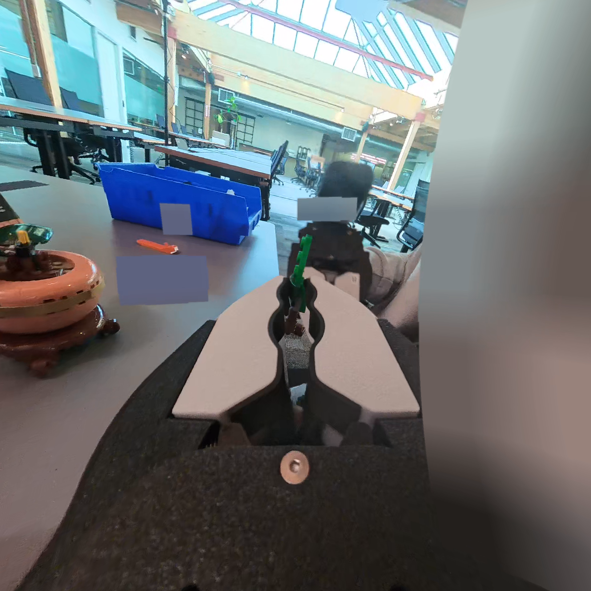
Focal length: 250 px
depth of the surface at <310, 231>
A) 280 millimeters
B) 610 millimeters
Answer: A
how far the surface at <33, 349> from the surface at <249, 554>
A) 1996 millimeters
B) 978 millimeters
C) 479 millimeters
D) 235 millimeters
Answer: D
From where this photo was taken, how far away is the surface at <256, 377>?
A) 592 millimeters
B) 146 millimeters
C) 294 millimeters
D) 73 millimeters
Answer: D
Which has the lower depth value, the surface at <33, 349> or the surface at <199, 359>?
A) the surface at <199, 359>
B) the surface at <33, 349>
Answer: A
